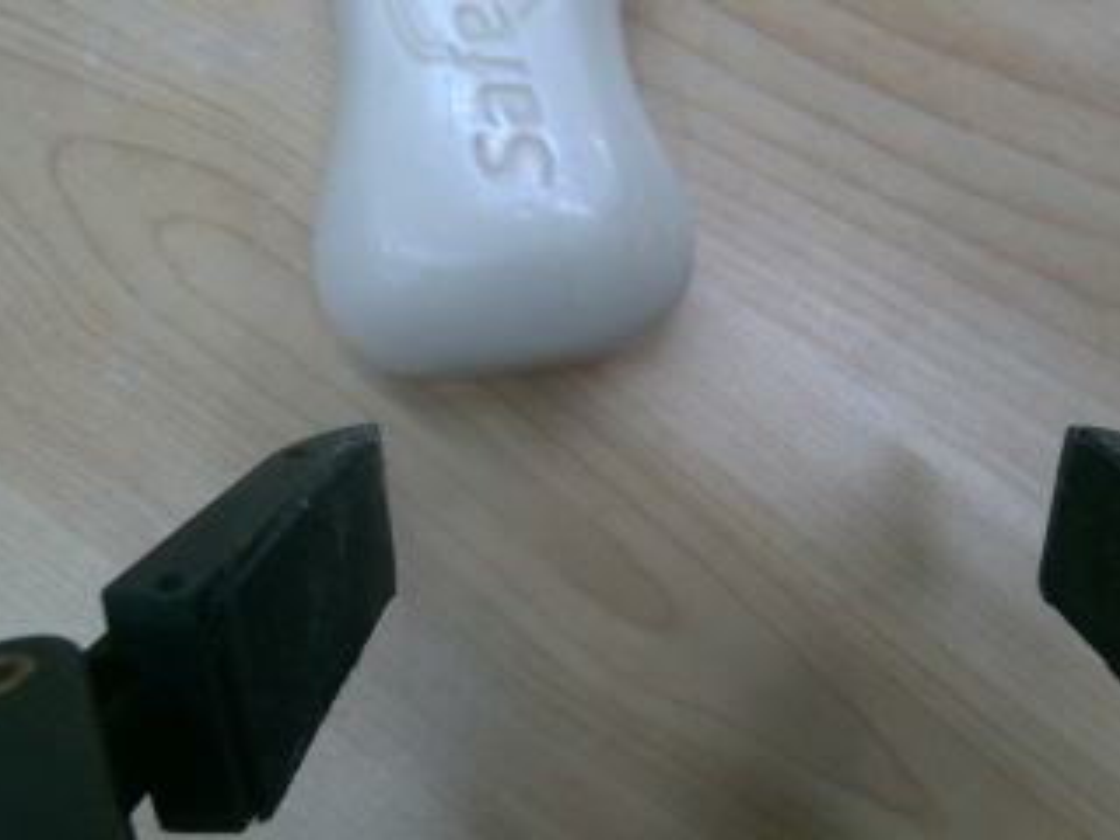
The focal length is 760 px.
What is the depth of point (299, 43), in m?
0.12
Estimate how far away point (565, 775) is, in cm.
11.5
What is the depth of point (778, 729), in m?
0.12
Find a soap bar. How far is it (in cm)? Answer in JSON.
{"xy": [502, 194], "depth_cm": 9.1}
